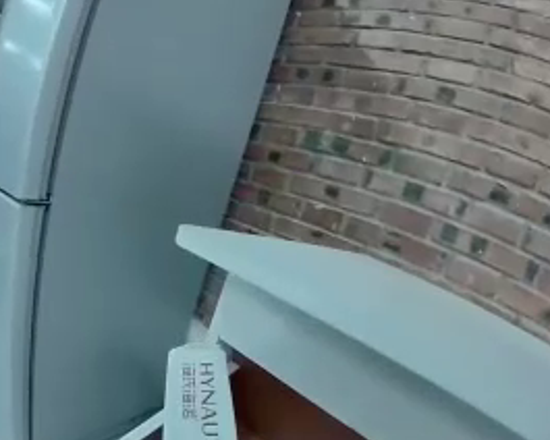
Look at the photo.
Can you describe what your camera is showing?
A tilted view shows a large grey appliance or cabinet beside a brick-patterned wall, with a white piece of furniture in front and a white item with printed lettering at the bottom.
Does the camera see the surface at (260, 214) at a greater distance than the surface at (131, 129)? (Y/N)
Y
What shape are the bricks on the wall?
Rectangular
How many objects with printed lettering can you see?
One
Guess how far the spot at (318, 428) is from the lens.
25.8 centimeters
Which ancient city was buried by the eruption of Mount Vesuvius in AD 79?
Pompeii
